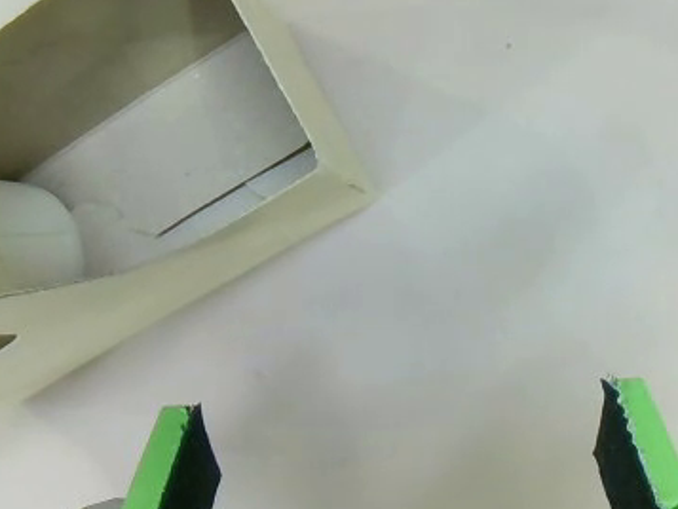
direct distance the spot at pixel <530, 105>–the carrier located at <73, 200> = 185 millimetres
camera-to-carrier located at <73, 200> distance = 272 millimetres
the spot at pixel <502, 226> depth (from camera) = 235 millimetres
sensor-to-spot at pixel <133, 388> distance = 263 millimetres
estimated 3D distance, the spot at pixel <587, 390> to the spot at pixel <502, 226> = 65 millimetres
